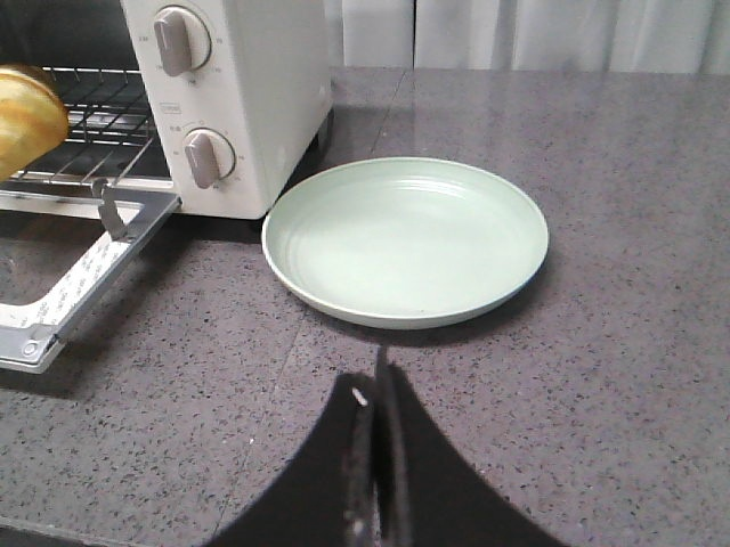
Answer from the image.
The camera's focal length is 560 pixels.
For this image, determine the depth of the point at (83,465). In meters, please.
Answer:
0.280 meters.
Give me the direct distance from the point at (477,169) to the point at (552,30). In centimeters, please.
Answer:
32.3 centimeters.
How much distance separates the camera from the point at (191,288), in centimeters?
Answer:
38.7 centimeters.
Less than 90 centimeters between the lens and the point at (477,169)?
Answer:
Yes.
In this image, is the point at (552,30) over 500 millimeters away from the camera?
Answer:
Yes.
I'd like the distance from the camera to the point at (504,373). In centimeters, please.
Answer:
31.5 centimeters.
